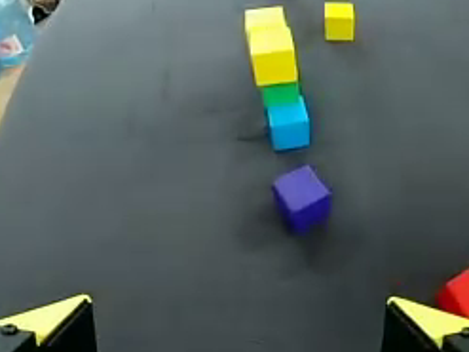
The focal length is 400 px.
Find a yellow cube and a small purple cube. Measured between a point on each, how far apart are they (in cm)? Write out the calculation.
Yellow cube: pixel (270, 44), depth ≈ 27.6 cm
Small purple cube: pixel (304, 200), depth ≈ 26.4 cm
Offset in the image plane ≈ 11.1 cm
Depth offset = 27.6 − 26.4 = 1.2 cm
Total distance = √(offset in the image plane² + depth offset²) = √(11.1² + 1.2²) = 11.2 cm
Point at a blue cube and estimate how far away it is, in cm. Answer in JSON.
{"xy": [287, 118], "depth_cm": 30.9}
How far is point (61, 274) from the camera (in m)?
0.287
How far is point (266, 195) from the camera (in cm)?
30.6
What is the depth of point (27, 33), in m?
1.922
